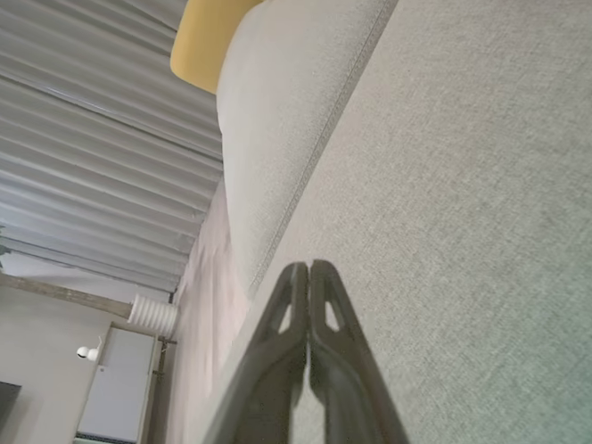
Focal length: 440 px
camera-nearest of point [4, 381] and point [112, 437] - Point [112, 437]
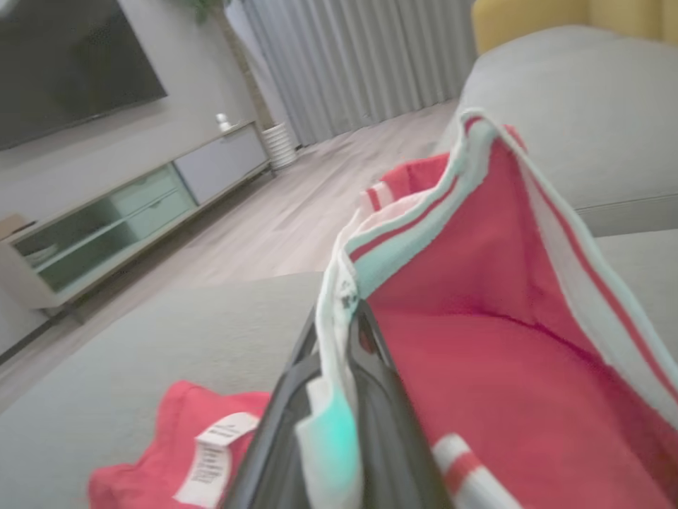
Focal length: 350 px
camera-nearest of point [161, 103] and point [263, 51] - Point [161, 103]
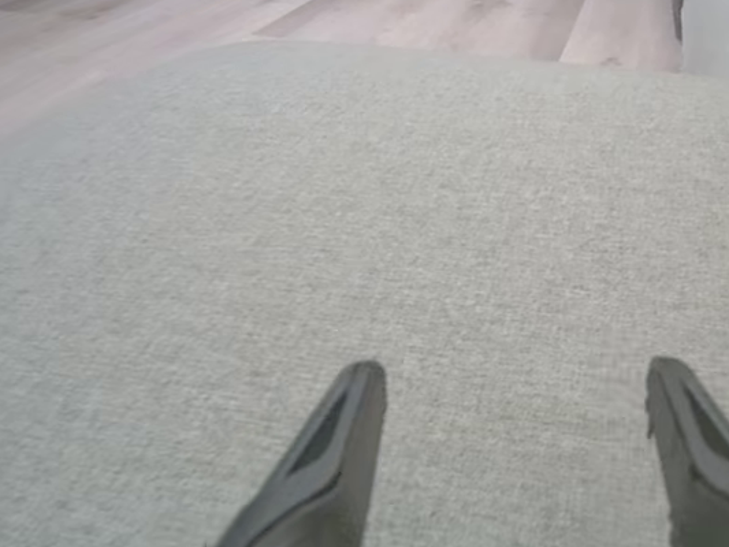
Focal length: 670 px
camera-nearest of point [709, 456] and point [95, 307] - Point [709, 456]
